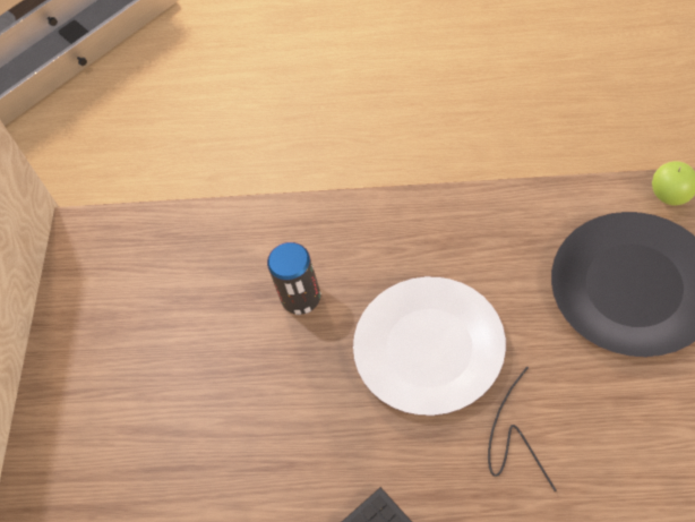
Q: Estimate the distance from the camera to point (650, 323). I need it in m.
A: 1.42
Q: From the camera's point of view, is point (138, 491) more than 0.7 m away?
A: yep
Q: From the camera, how far is point (349, 181)? I need it in m.
A: 2.53
Q: What's the distance to the can near (294, 277) from the camera position? I need it in m.
A: 1.41
Q: Distance from camera to the plate near (636, 284): does it exceed 0.66 m?
A: yep
